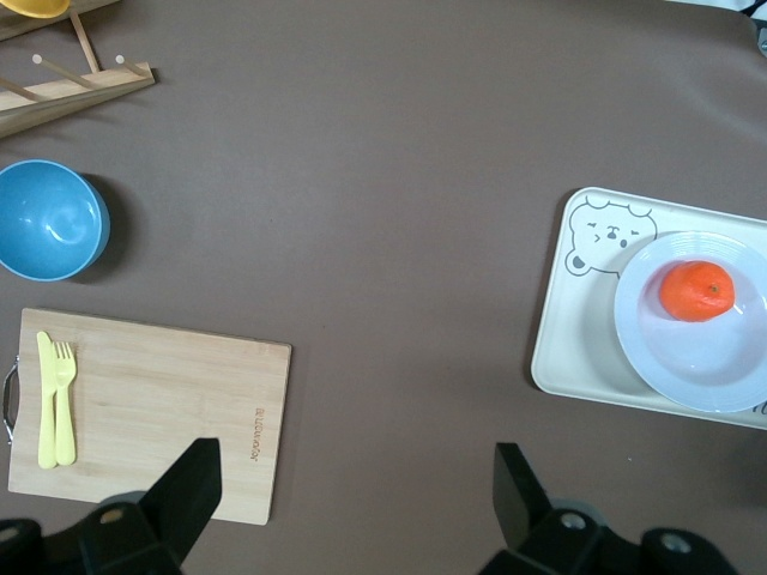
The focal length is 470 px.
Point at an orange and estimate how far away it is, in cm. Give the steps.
Position in the image: (696, 290)
Edge pixels: (696, 261), (696, 321)
Span in the image = 321 - 261 = 60 px
True span ~ 7.3 cm
Depth = focal length * true span / span in the image = 470 * 7.3 / 60 = 57.2 cm
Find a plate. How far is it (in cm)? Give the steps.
Position in the image: (707, 365)
Edge pixels: (690, 231), (690, 407)
Span in the image = 407 - 231 = 176 px
True span ~ 22.7 cm
Depth = focal length * true span / span in the image = 470 * 22.7 / 176 = 60.6 cm
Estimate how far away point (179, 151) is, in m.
0.564
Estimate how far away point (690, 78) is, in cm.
57.9
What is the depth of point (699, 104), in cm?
58.2
